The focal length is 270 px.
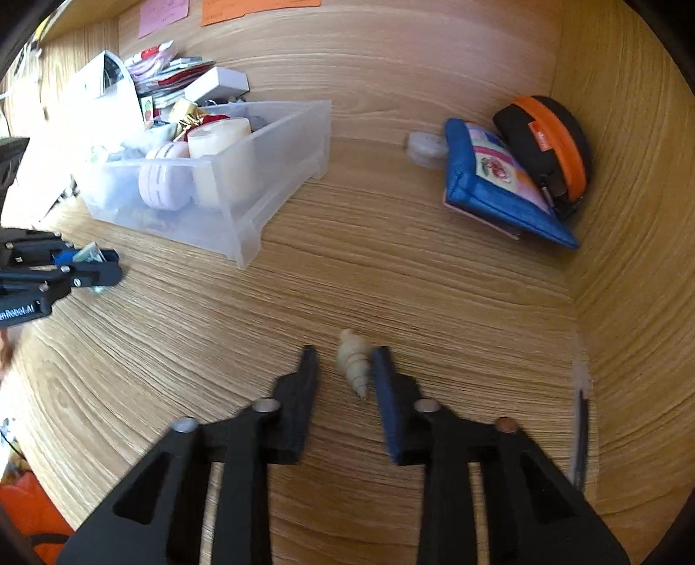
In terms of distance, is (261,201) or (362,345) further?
(261,201)

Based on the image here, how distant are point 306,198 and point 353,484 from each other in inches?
8.47

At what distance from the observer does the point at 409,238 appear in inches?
7.82

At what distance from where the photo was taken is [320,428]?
0.355 ft

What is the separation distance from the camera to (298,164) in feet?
0.66

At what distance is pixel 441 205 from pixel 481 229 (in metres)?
0.04

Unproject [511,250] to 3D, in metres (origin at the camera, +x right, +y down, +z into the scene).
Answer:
(0.148, -0.034, 0.201)

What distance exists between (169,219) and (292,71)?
29.3 centimetres

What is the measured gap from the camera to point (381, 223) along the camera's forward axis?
0.21 m

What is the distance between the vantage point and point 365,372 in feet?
0.38

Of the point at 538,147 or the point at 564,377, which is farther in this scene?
the point at 538,147

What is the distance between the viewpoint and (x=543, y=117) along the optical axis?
0.15 metres

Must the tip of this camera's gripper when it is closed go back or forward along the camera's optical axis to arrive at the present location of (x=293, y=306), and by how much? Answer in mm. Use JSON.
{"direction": "forward", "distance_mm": 22}

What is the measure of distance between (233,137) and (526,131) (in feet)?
0.80

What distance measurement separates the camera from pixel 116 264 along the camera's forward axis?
5.72 inches

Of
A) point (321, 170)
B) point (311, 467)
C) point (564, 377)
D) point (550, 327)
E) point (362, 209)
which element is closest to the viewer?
point (311, 467)

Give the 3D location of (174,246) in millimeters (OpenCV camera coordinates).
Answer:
(-132, -34, 180)

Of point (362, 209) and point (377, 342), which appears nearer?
point (377, 342)

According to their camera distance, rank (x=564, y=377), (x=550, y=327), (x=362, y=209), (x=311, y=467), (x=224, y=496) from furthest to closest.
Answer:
(x=362, y=209), (x=550, y=327), (x=564, y=377), (x=311, y=467), (x=224, y=496)

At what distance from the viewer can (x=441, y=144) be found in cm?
28.1

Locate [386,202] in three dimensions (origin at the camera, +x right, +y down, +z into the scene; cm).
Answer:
(3.9, -7.8, 23.0)

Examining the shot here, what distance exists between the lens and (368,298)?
158mm

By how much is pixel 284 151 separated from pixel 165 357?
155mm

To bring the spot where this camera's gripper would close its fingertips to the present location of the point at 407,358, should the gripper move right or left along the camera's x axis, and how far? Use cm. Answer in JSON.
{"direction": "right", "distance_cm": 3.2}

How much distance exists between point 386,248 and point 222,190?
116 millimetres

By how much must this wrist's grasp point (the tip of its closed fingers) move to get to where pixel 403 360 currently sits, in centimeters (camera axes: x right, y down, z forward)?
(3.0, 0.0, 0.4)

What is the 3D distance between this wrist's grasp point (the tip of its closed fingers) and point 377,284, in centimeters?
5.8
